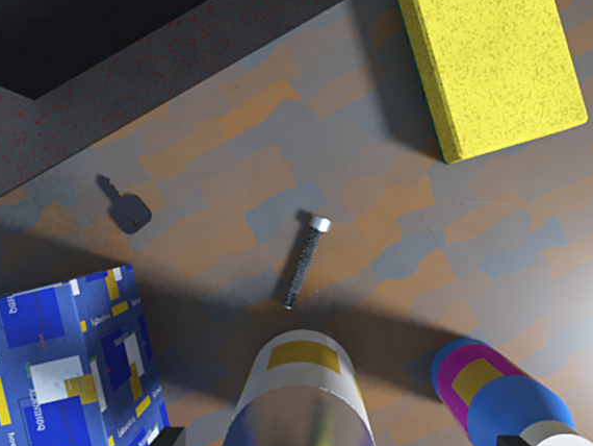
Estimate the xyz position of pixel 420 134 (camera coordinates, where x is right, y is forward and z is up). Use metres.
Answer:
(0.074, 0.311, 0.052)

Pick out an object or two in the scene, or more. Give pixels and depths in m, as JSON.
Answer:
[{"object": "bottle", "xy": [300, 410], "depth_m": 0.181}, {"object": "bolt", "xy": [305, 259], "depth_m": 0.304}, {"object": "box", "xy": [62, 377], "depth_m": 0.236}, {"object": "key", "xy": [125, 207], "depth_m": 0.313}, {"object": "sponge", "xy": [488, 58], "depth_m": 0.272}]

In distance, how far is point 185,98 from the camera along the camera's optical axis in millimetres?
314

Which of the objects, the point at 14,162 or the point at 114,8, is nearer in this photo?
the point at 114,8

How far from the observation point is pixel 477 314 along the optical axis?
31.1 centimetres

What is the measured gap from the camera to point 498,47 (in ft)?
0.890

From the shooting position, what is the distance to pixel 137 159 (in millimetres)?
316

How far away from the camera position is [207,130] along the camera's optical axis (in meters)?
0.314

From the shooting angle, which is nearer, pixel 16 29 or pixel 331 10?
pixel 331 10

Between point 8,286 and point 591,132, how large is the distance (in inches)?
14.17

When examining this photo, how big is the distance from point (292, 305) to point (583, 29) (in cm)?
23.5

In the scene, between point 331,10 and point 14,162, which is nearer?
point 331,10

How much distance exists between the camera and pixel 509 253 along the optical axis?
1.017 ft

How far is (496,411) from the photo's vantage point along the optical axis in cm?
22.1

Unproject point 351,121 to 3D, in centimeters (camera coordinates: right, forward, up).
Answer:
(3.3, 31.2, 6.0)

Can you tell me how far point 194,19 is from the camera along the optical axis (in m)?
0.951

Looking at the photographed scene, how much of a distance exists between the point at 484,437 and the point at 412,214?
0.131 metres

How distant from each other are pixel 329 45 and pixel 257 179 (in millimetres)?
90
